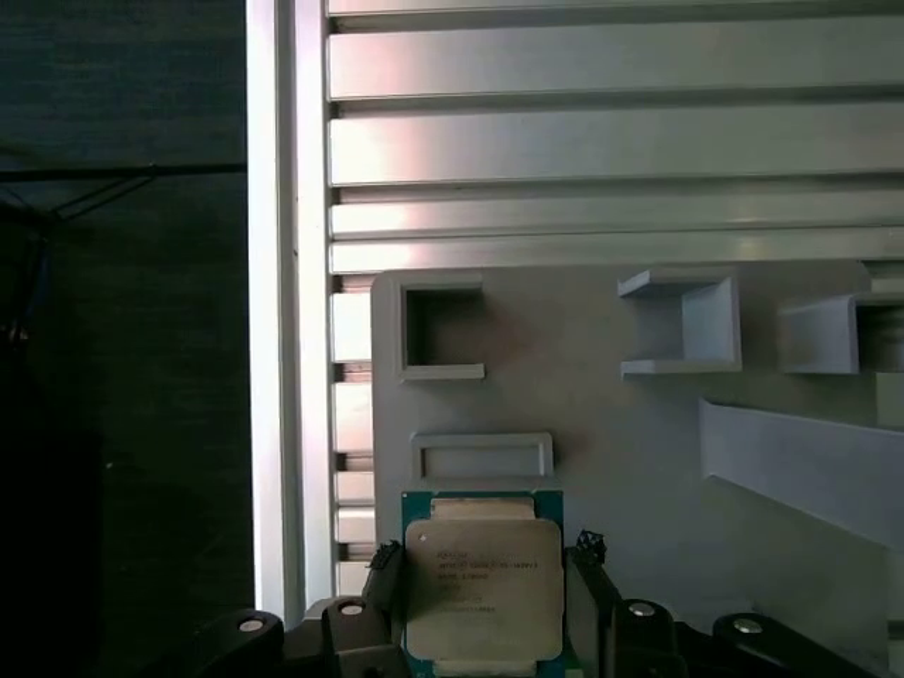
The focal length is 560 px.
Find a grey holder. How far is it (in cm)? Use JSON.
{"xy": [688, 317], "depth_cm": 23.6}
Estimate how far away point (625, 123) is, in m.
0.251
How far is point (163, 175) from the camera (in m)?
1.011
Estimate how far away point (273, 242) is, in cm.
25.2
